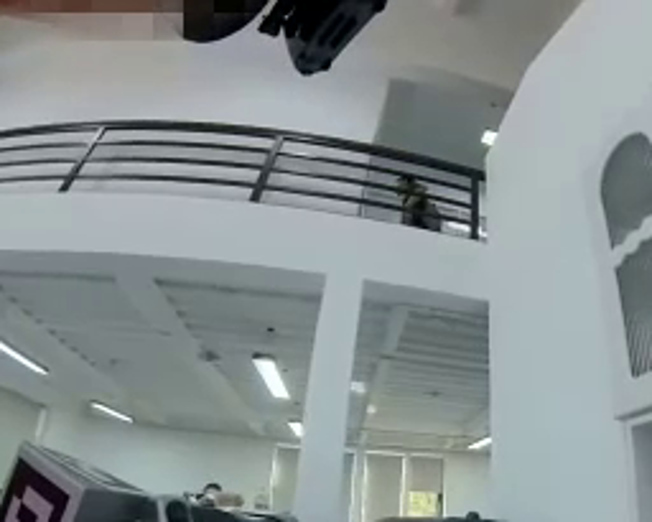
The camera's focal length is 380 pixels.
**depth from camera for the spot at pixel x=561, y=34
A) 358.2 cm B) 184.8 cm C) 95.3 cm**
B

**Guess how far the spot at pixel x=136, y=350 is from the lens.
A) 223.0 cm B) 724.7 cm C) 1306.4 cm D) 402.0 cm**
D

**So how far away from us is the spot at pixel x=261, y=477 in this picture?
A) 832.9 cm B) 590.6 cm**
B

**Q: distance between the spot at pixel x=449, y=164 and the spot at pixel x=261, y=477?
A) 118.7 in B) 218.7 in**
B

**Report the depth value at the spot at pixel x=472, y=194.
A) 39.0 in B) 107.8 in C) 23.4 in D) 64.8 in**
B

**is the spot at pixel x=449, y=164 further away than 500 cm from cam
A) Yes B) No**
B

